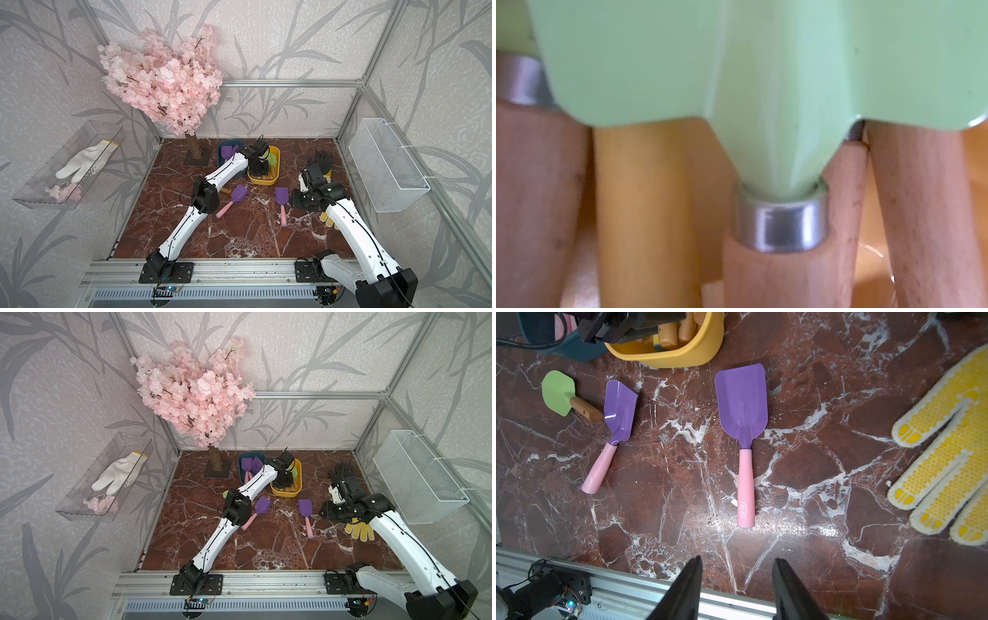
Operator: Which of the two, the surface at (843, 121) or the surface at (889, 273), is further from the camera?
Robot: The surface at (889, 273)
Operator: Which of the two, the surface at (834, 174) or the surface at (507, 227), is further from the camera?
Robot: The surface at (834, 174)
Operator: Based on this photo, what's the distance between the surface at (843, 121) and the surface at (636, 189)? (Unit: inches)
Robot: Approx. 1.7 in
